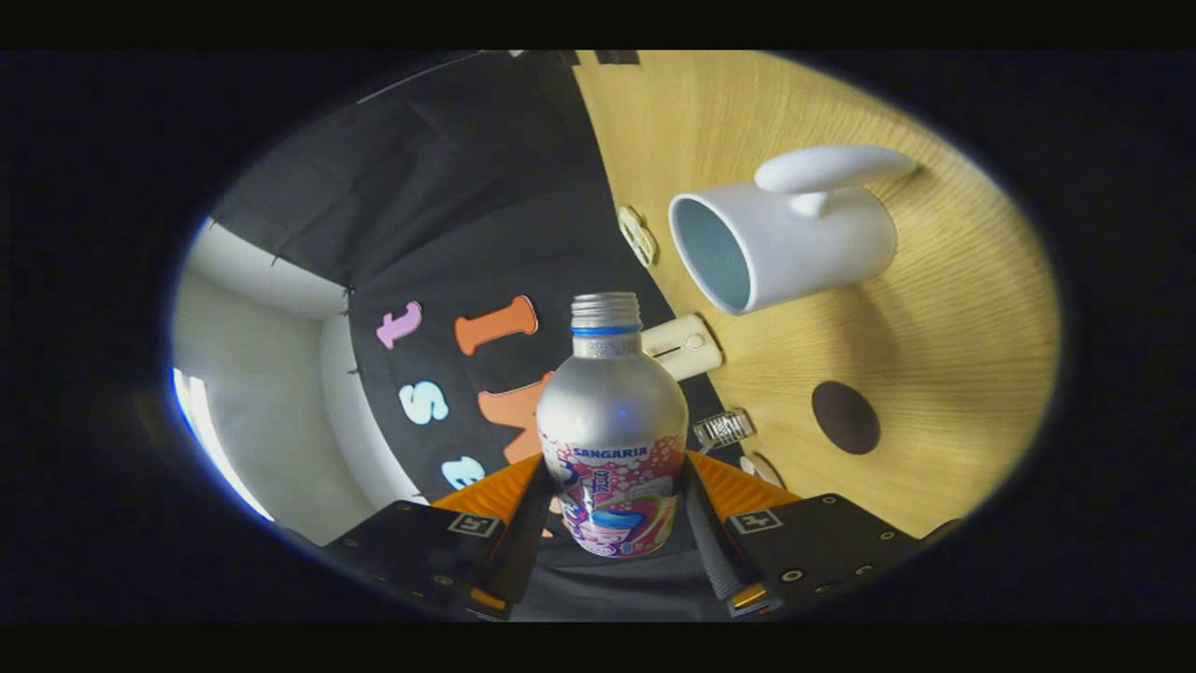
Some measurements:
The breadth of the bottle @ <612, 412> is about 2.2 inches.
